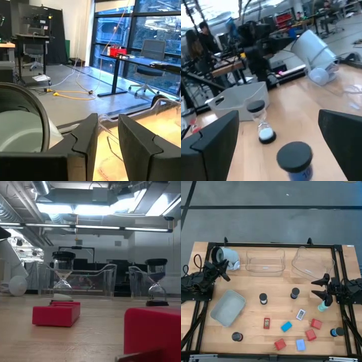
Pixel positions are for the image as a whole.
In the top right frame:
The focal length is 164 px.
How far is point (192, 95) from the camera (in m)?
0.778
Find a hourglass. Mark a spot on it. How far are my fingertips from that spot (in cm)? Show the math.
Where the fingertips would meet: at (281, 118), depth ≈ 10.9 cm
Hourglass: at (293, 158), depth ≈ 19.8 cm
Ahead = object depth - fingertip depth = 19.8 - 10.9 = 8.9 cm
Right of the fingertips ≈ 2.4 cm
Down from the fingertips ≈ 6.5 cm
Total distance = √(ahead² + right² + down²) = √(8.9² + 2.4² + 6.5²) = 11.3 cm
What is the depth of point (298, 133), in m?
0.400
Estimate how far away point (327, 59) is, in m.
0.575
